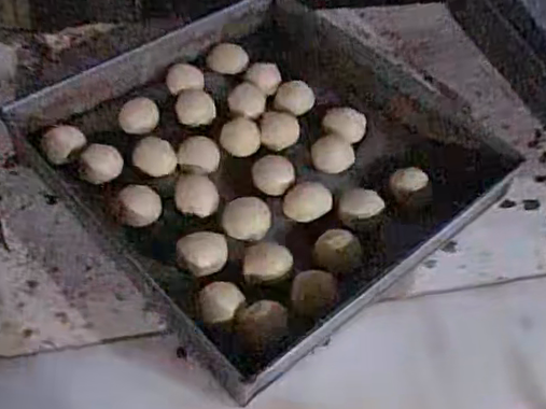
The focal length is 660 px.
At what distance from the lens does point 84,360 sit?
0.588 m

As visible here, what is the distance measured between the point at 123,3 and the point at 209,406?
97.2 centimetres

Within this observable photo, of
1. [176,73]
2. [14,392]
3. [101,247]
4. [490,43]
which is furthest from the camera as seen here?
[490,43]

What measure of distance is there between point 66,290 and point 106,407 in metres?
0.125

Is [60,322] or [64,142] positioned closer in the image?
[60,322]

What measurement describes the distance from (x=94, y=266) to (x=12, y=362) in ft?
0.392

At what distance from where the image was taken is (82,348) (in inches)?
23.35

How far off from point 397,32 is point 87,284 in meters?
0.576

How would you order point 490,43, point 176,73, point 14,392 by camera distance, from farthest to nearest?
point 490,43 → point 176,73 → point 14,392

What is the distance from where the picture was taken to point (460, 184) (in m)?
0.737

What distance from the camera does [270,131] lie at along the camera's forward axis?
2.545 feet

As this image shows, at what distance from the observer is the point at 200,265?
2.149 ft

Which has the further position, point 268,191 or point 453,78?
point 453,78

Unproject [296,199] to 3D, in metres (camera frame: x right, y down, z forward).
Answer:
(0.025, -0.005, 0.695)

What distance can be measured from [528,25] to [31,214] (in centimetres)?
67.1

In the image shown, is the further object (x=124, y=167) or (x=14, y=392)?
(x=124, y=167)

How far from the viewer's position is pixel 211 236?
2.196ft

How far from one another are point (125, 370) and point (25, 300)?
121mm

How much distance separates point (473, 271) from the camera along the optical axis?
0.676m

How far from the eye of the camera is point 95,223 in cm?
68.6

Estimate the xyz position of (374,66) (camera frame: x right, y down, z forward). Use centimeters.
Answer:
(13.1, -17.9, 85.4)

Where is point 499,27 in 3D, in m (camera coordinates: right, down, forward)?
(0.311, -0.243, 0.909)

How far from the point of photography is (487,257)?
2.259 feet
